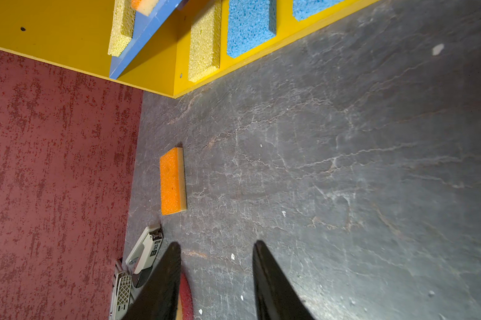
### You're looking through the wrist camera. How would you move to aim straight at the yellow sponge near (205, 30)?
1.5 centimeters left, then 8.3 centimeters up

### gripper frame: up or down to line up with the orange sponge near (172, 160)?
Down

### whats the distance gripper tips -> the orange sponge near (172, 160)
Approx. 33.2 centimeters

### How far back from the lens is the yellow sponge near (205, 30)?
Approx. 35.9 centimeters

